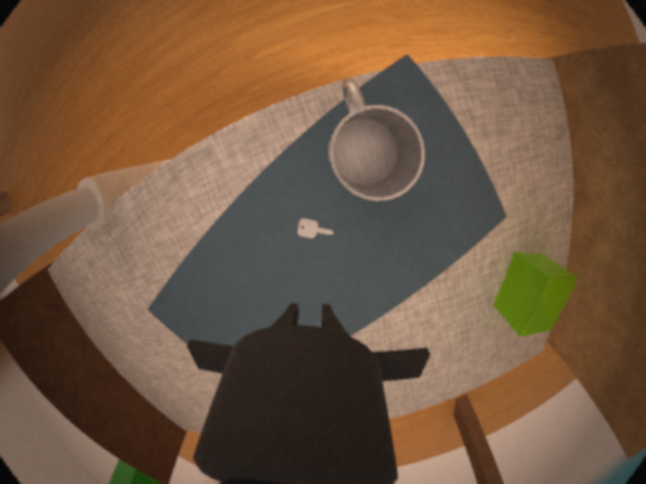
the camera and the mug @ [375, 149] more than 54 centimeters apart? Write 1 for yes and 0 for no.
0

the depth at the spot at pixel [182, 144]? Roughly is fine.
Approximately 91 centimeters

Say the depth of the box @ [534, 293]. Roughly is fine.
Approximately 25 centimeters

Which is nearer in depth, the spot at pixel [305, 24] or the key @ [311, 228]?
The key @ [311, 228]

